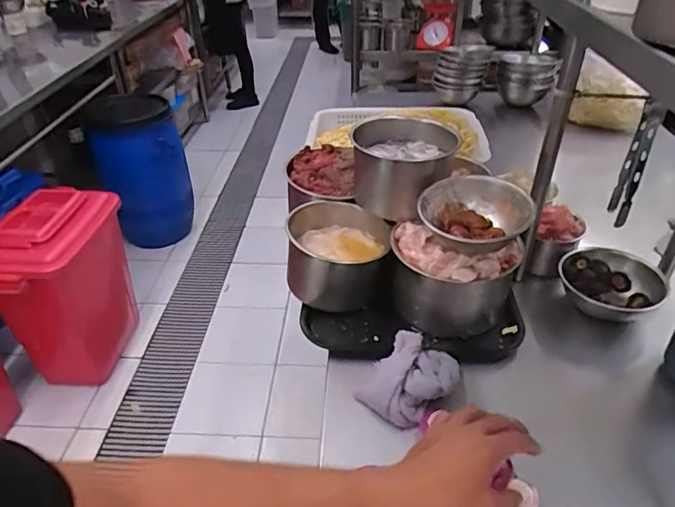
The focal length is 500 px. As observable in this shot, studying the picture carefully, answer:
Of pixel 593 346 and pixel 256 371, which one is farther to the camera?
pixel 256 371

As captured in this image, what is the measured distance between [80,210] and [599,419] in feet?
4.972

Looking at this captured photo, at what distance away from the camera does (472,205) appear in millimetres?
760

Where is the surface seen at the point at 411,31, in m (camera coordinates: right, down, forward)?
(0.329, -0.986, 2.226)

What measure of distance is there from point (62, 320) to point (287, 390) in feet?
2.524

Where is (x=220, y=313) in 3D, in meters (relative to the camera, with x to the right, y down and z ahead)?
(-0.483, 0.249, 2.063)

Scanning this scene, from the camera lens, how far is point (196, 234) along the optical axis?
256.4cm

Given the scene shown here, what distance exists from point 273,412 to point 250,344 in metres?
0.283

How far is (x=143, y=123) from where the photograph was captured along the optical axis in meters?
2.214

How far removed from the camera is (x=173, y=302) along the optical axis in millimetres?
2112

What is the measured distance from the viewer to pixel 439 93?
1542mm

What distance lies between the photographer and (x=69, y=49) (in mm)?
2342

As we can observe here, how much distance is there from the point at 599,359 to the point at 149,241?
226.0 centimetres

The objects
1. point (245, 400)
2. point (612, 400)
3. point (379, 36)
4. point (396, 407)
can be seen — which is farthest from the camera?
point (379, 36)

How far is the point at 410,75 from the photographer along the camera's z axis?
247.1 centimetres

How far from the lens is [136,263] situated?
2330 mm

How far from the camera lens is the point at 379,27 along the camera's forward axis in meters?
2.077

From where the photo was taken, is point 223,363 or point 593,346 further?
point 223,363

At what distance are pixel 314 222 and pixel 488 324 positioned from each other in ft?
1.108

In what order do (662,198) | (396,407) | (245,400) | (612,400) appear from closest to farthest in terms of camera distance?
(396,407) < (612,400) < (662,198) < (245,400)

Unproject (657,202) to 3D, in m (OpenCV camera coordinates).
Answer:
(0.970, -0.155, 1.517)

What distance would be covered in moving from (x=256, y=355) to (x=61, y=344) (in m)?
0.650

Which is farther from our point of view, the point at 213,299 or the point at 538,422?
the point at 213,299
